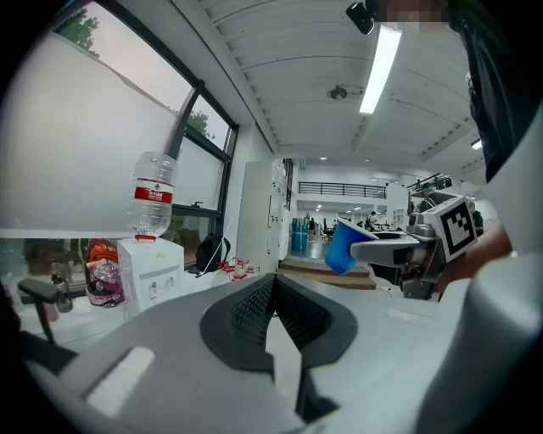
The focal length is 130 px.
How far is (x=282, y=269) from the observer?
7.546 feet

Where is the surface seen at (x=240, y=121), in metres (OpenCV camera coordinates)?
(-0.534, -1.571, 1.784)

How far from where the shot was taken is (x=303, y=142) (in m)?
2.68

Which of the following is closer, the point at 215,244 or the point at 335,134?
the point at 215,244

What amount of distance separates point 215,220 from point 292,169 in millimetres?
5724

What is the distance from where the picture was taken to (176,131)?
2.903 ft

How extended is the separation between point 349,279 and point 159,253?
242.4 centimetres

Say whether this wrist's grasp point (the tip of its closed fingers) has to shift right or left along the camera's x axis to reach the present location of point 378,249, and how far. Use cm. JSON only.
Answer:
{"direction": "right", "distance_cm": 12.0}

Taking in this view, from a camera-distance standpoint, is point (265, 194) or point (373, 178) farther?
point (373, 178)

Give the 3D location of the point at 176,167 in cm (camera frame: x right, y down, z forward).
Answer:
(-52.8, -27.3, 58.1)

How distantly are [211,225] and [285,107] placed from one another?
2.19m

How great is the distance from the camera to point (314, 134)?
2314 mm

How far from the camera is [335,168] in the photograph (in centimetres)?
608.9

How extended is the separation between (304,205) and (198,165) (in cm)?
581.2

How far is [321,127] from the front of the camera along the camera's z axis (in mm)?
2074

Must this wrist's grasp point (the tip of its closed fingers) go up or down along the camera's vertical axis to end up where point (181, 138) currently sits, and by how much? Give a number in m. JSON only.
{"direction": "up", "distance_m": 0.807}

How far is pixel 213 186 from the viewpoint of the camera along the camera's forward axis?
1595 millimetres

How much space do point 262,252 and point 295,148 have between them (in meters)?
2.51

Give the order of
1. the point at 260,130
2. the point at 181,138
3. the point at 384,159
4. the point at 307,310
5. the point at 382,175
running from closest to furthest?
1. the point at 307,310
2. the point at 181,138
3. the point at 260,130
4. the point at 384,159
5. the point at 382,175

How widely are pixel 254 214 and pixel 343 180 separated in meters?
6.05

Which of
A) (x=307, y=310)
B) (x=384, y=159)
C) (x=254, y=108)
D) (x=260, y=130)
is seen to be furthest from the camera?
(x=384, y=159)

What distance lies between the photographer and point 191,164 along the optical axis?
119.0 cm

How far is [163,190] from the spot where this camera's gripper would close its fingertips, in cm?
69.3

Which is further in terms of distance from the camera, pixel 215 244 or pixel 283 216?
pixel 283 216

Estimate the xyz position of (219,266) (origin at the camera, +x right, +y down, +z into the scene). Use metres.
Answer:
(-0.579, 0.538, 1.269)

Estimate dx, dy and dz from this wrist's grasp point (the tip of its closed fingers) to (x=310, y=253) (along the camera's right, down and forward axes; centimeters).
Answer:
(92.9, 86.5, 291.7)

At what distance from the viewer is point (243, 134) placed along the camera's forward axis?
1816mm
